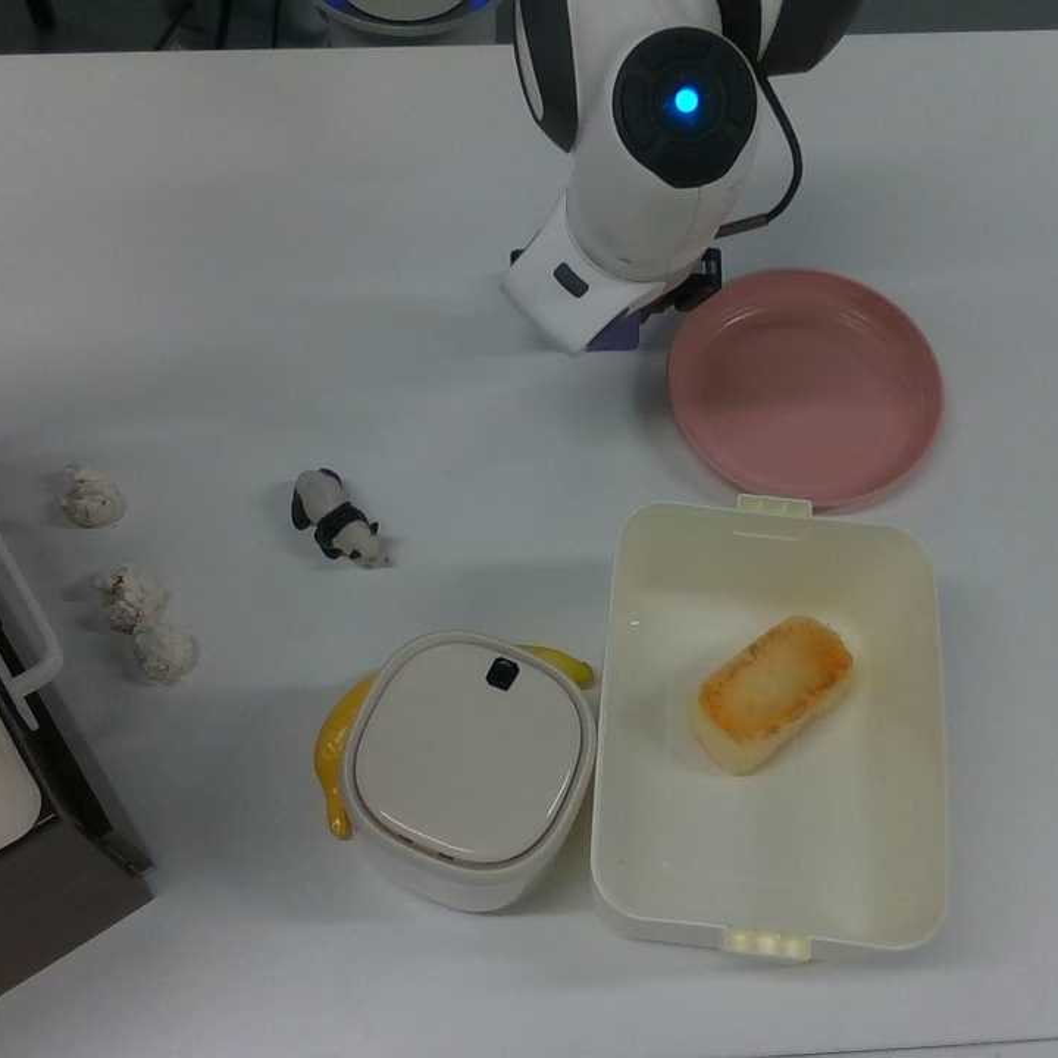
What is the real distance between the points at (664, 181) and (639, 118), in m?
0.031
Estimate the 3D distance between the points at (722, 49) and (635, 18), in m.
0.045
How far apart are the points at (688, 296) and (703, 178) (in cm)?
27.0
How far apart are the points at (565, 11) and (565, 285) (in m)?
0.154
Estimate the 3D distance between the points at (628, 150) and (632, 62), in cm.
4.0
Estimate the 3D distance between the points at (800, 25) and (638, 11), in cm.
9.7
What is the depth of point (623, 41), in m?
0.614
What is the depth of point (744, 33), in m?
0.667
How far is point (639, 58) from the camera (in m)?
0.607
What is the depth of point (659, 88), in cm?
60.8
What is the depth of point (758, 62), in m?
0.688
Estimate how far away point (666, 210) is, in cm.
63.6
